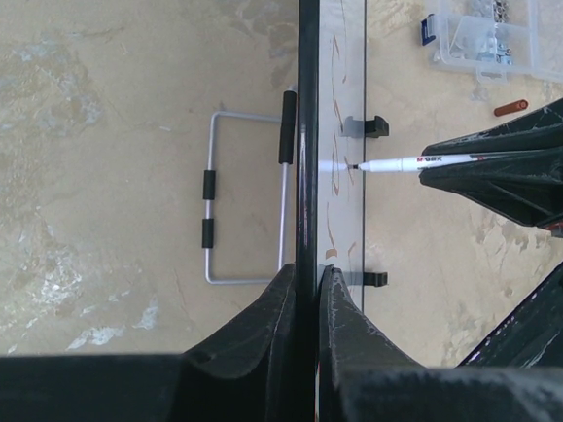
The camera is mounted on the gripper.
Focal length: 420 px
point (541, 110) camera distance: 0.210 m
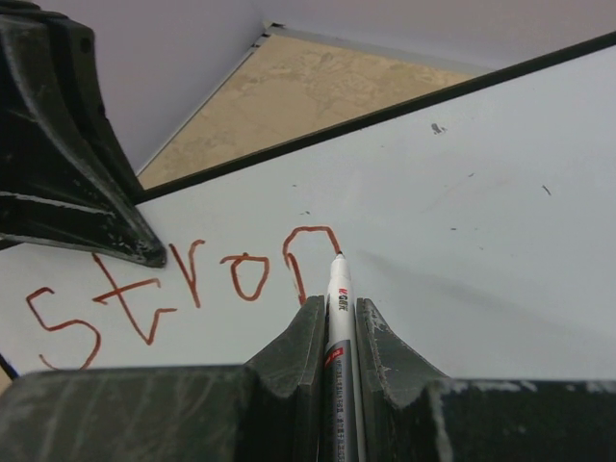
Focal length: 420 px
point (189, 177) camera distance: 0.206 m
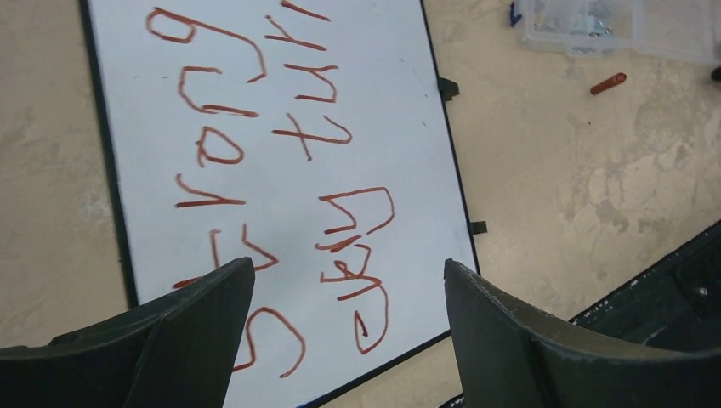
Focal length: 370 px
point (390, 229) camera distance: 0.309 m
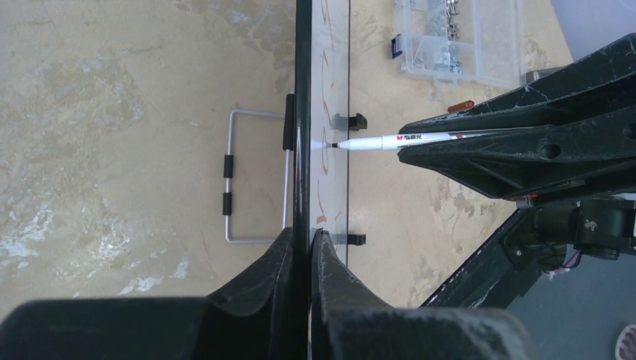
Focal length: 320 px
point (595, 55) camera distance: 0.157 m
